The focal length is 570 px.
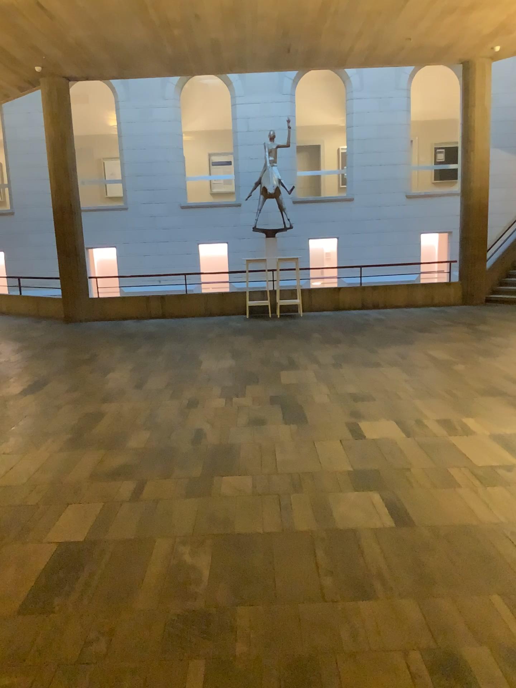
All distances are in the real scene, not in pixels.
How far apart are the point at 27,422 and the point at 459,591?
12.5 ft

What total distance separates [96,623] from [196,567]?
1.76ft

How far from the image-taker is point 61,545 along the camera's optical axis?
296 centimetres

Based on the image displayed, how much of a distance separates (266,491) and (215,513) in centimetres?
40

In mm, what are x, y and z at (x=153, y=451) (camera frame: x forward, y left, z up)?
(4246, 771, -856)

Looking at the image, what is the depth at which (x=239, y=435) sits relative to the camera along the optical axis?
15.0 ft

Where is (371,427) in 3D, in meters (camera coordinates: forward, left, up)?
(4.58, -0.92, -0.73)

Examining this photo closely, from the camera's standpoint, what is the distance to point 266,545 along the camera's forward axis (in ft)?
9.51

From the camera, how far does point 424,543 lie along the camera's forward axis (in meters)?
2.87

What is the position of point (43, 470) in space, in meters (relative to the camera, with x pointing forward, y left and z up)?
(3.94, 1.48, -0.92)

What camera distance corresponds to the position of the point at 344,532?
300 centimetres

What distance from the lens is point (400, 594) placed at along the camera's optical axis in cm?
247

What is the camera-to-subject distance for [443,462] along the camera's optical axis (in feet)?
12.6

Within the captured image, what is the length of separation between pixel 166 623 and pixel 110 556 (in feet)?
2.05

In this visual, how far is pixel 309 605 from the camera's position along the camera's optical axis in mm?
2426

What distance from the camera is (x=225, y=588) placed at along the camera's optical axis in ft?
8.39
